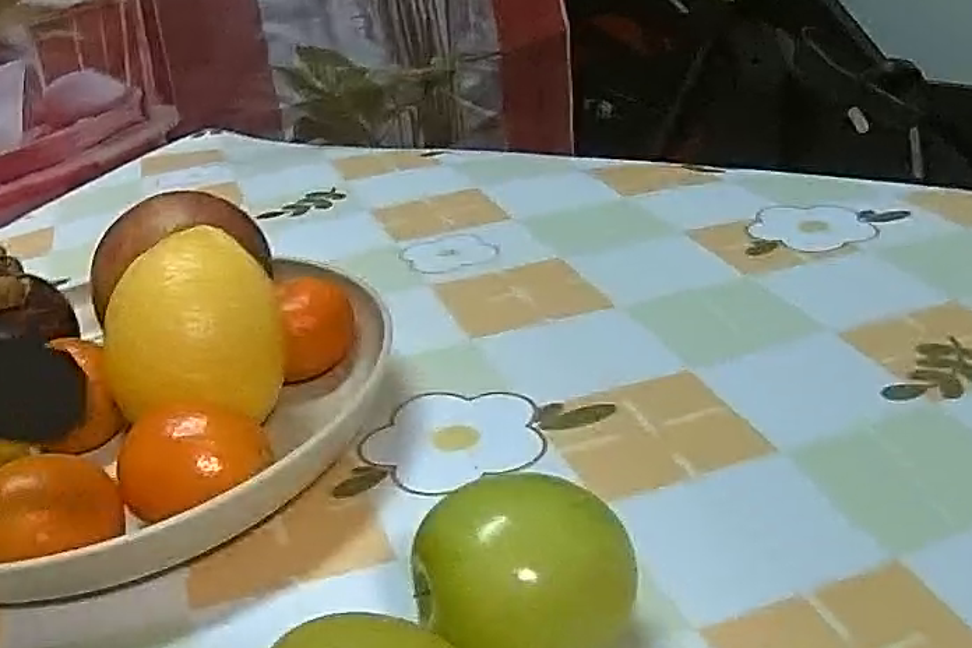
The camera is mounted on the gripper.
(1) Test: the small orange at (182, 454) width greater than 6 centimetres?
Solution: no
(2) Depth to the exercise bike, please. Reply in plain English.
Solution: It's 114.4 centimetres away.
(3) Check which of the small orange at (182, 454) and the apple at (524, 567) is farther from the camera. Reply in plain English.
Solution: The small orange is further away.
